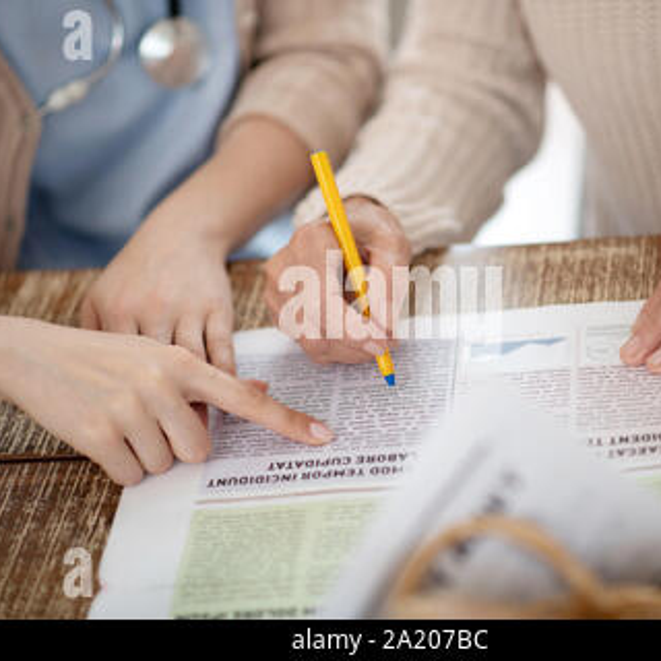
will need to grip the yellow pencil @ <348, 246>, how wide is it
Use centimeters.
Somewhere near 0.8 cm.
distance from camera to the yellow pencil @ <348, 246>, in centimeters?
That's 81.1 cm.
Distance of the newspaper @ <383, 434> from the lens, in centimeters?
That's 75.1 cm.
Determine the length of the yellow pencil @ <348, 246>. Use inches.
5.8 in.
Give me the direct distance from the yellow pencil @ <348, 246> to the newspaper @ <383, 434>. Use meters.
0.125 m or so.
